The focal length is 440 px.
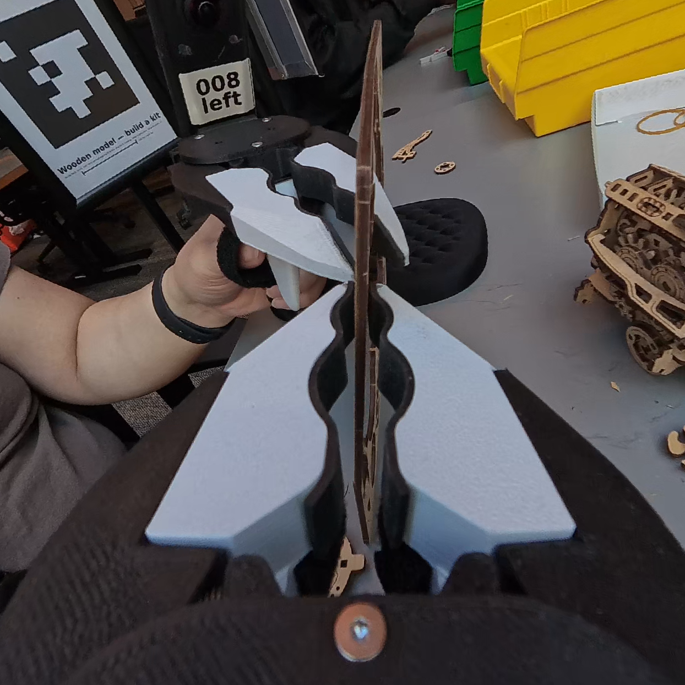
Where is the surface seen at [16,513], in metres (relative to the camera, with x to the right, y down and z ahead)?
(-0.231, 0.120, 0.343)

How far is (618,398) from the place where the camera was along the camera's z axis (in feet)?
0.691

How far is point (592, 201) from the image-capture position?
1.063 feet

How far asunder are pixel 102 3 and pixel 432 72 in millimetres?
525

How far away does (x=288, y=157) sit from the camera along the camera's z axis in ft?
0.752

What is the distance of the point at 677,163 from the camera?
1.034ft

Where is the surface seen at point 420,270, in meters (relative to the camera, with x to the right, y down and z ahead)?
(0.059, -0.054, 0.314)

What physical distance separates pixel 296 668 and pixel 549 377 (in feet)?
0.722

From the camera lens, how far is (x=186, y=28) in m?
0.209

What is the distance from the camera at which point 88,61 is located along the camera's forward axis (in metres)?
0.663

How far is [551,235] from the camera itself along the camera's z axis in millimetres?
315

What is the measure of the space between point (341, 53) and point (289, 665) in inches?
39.72

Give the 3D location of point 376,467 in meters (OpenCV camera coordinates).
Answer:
(0.020, 0.064, 0.237)

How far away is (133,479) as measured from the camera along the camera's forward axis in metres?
0.076

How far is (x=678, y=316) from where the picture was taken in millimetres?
174
